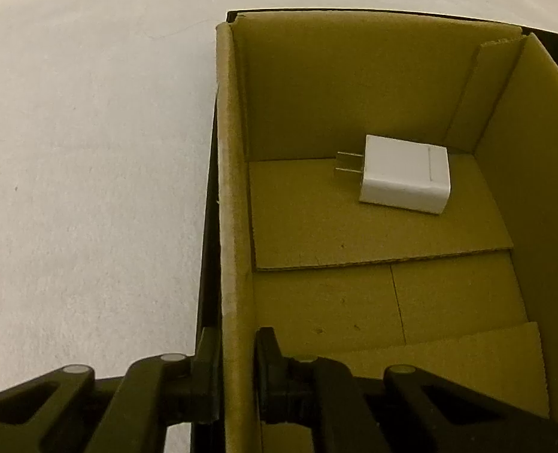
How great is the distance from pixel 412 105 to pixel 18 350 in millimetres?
251

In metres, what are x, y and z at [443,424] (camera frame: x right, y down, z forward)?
(0.029, 0.033, 0.067)

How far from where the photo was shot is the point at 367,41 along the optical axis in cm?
19.0

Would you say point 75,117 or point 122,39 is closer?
point 75,117

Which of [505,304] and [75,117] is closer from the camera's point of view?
[505,304]

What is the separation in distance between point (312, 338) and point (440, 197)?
100 millimetres

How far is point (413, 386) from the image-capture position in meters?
0.083

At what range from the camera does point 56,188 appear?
0.255 m

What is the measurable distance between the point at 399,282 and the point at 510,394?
85 mm

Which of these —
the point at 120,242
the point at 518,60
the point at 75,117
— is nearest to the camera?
the point at 518,60

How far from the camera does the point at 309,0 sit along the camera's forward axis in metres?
0.354

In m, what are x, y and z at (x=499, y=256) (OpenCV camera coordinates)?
(0.126, 0.017, 0.230)

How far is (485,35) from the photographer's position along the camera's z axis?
189 millimetres

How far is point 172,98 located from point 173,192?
0.081 metres

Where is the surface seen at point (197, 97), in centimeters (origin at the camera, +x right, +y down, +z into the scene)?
(-5.5, -8.9, 29.2)

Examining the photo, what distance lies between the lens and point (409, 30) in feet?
0.612

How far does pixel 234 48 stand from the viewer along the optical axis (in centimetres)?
18.4

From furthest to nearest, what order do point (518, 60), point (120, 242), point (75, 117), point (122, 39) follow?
point (122, 39) > point (75, 117) > point (120, 242) > point (518, 60)

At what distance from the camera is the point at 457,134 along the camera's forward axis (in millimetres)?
245

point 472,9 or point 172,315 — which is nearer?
point 172,315

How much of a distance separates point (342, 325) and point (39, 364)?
6.23 inches

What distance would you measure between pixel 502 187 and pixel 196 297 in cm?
18.4

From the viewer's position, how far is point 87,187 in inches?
10.04
